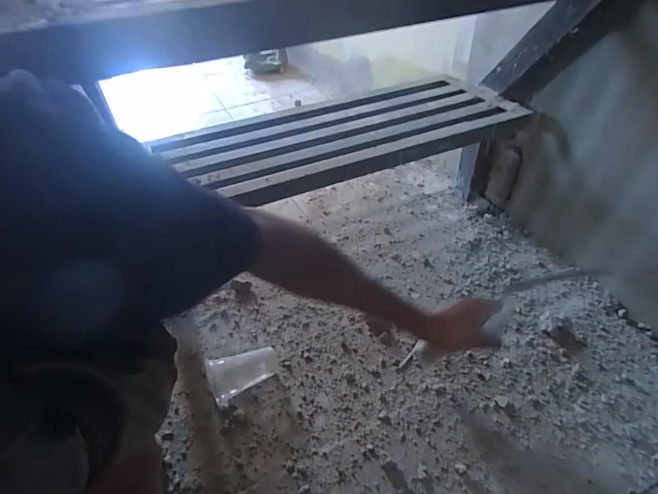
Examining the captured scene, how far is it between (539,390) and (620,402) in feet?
0.353

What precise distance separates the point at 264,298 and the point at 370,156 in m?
0.322

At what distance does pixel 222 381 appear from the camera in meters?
0.593

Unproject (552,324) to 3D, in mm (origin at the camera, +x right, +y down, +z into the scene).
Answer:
(375, 130, 638)

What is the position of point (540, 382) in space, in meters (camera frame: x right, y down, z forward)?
(0.315, 0.202, 0.568)

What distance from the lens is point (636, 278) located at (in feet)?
2.040

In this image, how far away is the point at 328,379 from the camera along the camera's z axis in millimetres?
594

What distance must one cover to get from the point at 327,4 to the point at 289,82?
55.74 inches

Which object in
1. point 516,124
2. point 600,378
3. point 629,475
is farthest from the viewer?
point 516,124

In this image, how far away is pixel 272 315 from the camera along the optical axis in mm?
691

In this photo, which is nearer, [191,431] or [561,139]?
[191,431]

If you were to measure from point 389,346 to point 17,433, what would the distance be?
491 millimetres

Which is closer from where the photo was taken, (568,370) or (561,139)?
(568,370)

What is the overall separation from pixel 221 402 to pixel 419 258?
1.468 feet

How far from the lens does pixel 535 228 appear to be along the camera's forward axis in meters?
0.792

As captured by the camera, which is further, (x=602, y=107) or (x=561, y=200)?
(x=561, y=200)

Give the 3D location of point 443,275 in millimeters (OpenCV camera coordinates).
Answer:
(220, 55, 739)

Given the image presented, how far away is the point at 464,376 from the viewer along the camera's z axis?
584 mm

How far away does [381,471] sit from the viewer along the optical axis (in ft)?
1.618

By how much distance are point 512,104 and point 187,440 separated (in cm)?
74.8

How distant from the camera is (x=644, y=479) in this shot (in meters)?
0.465

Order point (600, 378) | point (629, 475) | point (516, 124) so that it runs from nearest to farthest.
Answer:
1. point (629, 475)
2. point (600, 378)
3. point (516, 124)

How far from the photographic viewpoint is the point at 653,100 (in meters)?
0.526
